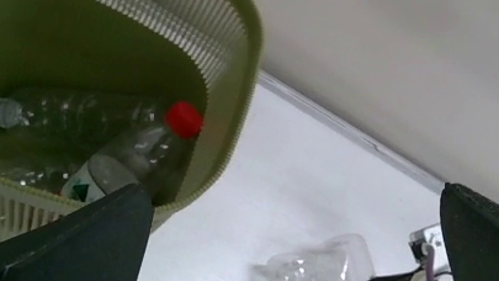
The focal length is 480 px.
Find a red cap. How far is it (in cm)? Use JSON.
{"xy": [184, 120], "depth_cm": 42.8}
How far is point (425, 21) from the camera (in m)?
0.697
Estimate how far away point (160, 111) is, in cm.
46.1
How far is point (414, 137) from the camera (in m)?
0.877
